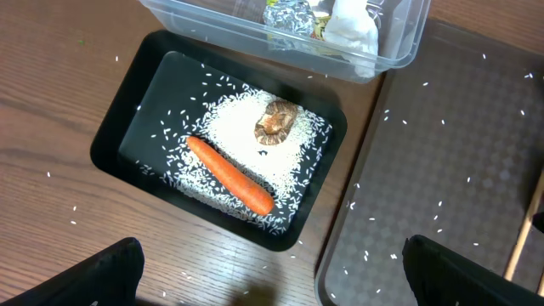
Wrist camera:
[request] What lateral offset separates the carrot at (242, 187) from the gripper's fingertips?
[reply] 38mm left
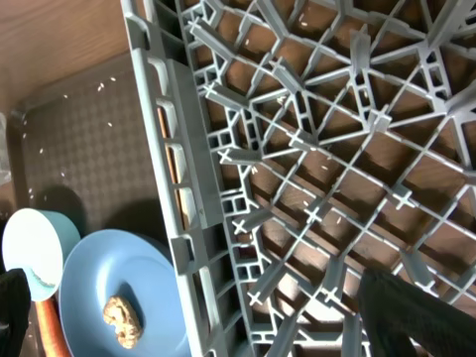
[request] What lateral offset separates the light blue cup at (42, 236) from the gripper's fingertips?
[reply] 211mm left
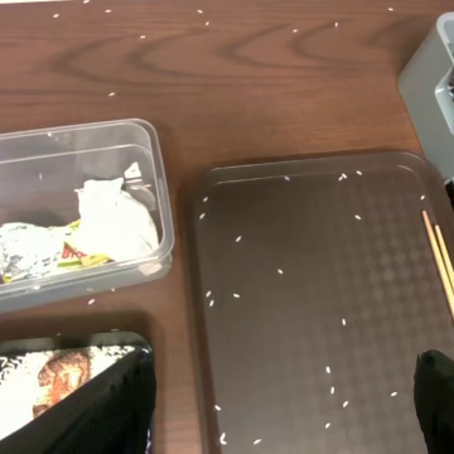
[request] What lateral offset separates the brown serving tray at (322, 309) from the gripper's fingertips?
[reply] 36mm right
